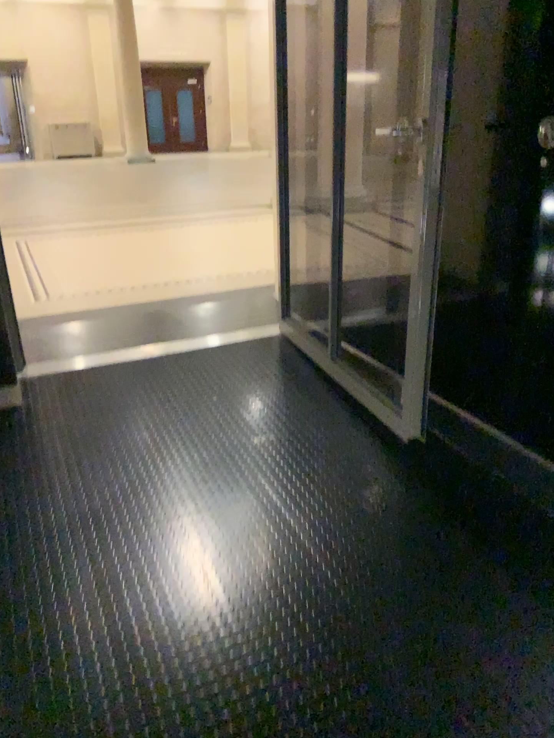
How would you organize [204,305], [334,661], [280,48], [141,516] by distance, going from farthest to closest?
[204,305] > [280,48] > [141,516] > [334,661]

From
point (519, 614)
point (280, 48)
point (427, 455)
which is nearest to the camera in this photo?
point (519, 614)

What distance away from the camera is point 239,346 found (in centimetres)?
329

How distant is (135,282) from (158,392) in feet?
5.61

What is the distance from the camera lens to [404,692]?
1.42m

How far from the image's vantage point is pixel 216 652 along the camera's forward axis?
150 centimetres

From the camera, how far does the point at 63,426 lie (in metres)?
2.46

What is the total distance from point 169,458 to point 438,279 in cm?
117

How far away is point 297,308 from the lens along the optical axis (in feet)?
10.5

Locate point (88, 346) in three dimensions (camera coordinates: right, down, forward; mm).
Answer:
(-1002, -122, 3276)

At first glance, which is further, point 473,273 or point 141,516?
point 473,273

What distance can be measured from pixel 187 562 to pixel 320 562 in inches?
15.1

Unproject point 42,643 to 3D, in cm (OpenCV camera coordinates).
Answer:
(-58, 68, 152)

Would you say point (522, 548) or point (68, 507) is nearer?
point (522, 548)

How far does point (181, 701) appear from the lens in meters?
1.40

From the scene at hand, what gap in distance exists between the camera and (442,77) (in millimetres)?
1776

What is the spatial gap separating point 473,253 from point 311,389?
981mm

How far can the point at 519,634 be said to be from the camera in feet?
5.07

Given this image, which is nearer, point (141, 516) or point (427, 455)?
point (141, 516)

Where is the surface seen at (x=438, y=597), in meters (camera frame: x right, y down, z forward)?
(0.43, 0.61, 1.66)

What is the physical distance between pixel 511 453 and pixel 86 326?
7.87 feet

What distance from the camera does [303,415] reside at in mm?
2548

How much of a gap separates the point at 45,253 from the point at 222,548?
339cm
